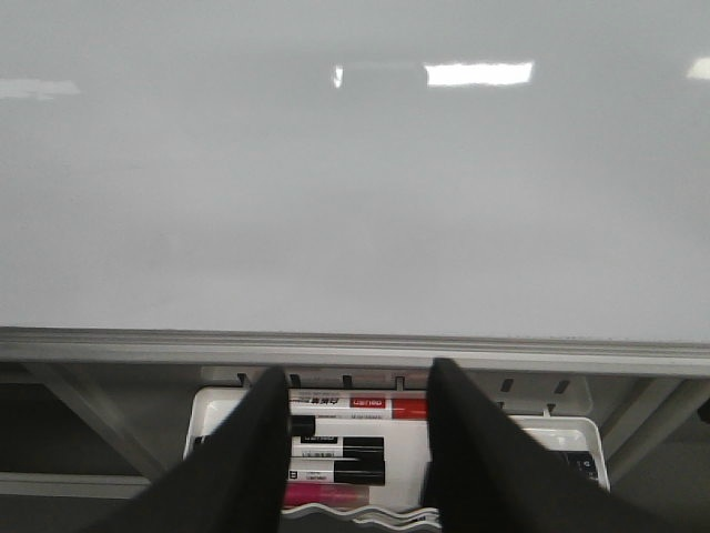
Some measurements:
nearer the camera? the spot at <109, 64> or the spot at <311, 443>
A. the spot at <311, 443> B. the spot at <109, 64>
B
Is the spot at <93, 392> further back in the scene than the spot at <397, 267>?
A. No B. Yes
B
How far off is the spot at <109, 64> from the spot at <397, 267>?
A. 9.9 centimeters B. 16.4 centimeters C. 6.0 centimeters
B
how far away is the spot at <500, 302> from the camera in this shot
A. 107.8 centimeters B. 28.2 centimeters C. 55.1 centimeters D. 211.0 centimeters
B
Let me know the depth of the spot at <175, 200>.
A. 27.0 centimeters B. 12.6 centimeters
A
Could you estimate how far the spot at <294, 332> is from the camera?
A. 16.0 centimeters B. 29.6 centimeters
B
